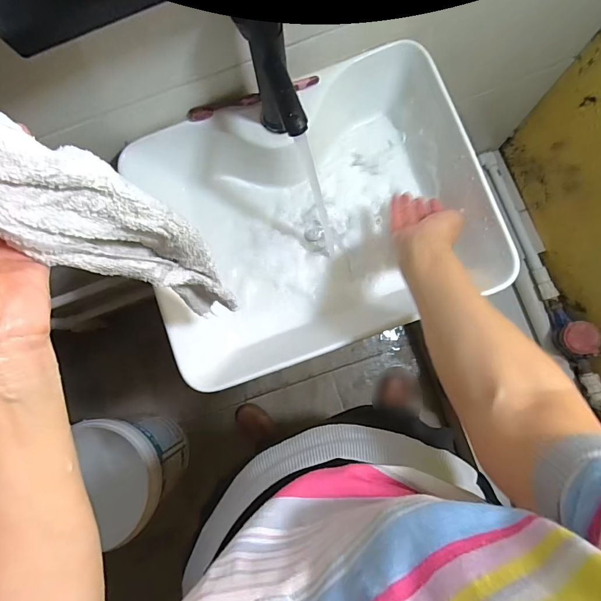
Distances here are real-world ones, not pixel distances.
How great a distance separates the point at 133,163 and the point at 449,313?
0.479m

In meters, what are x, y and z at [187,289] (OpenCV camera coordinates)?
(-0.119, -0.011, 0.423)

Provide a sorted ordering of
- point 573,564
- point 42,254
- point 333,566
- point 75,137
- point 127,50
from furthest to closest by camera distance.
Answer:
point 75,137
point 127,50
point 42,254
point 333,566
point 573,564

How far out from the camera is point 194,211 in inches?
26.62

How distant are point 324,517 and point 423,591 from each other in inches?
4.54

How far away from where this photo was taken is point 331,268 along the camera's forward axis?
64.4cm

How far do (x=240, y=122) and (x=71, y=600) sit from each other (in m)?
0.539

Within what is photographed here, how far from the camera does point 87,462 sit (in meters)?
1.251

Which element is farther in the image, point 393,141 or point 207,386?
point 393,141

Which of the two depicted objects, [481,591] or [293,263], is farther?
[293,263]

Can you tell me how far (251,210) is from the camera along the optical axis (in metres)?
0.661

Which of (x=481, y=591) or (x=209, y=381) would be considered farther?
(x=209, y=381)

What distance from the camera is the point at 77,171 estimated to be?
0.791 feet

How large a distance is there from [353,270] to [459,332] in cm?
29.8

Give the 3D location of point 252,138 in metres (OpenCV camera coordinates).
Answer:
(-0.068, -0.231, 0.571)

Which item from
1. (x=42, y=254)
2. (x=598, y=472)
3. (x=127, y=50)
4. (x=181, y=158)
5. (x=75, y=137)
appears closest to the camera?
(x=598, y=472)

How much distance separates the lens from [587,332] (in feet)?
3.339

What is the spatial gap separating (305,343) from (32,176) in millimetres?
431

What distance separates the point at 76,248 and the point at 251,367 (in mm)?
341

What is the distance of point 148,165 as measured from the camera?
1.946 ft

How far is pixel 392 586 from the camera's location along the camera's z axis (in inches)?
7.96

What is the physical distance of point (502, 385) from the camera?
312 mm

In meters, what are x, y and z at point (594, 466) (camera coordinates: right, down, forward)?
(0.158, 0.089, 0.216)
